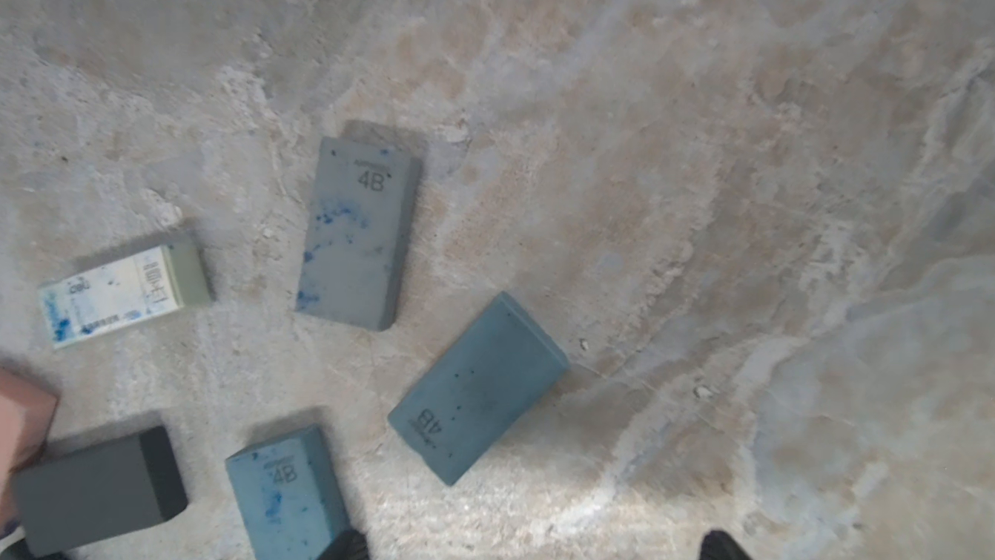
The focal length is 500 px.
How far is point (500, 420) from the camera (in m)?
0.13
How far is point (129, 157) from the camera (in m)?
0.15
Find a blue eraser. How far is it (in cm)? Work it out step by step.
Position in the image: (285, 508)
Opposite edges: (245, 528), (342, 496)
Size in the image = sqrt((342 - 245)^2 + (528 - 496)^2) = 102 px
Physical size: about 2.7 cm
Depth = focal length * physical size / size in the image = 500 * 2.7 / 102 = 13.2 cm
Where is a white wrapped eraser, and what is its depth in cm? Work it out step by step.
Position in the image: (123, 291)
Opposite edges: (43, 315), (201, 269)
Size in the image = sqrt((201 - 43)^2 + (315 - 269)^2) = 165 px
Physical size: about 4.5 cm
Depth = focal length * physical size / size in the image = 500 * 4.5 / 165 = 13.6 cm
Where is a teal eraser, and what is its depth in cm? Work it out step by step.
Position in the image: (477, 389)
Opposite edges: (414, 451), (539, 326)
Size in the image = sqrt((539 - 414)^2 + (451 - 326)^2) = 177 px
Physical size: about 4.5 cm
Depth = focal length * physical size / size in the image = 500 * 4.5 / 177 = 12.7 cm
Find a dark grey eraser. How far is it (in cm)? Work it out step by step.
Position in the image: (98, 490)
Opposite edges: (20, 516), (177, 469)
Size in the image = sqrt((177 - 20)^2 + (516 - 469)^2) = 164 px
Physical size: about 4.7 cm
Depth = focal length * physical size / size in the image = 500 * 4.7 / 164 = 14.3 cm
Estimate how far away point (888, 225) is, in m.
0.13
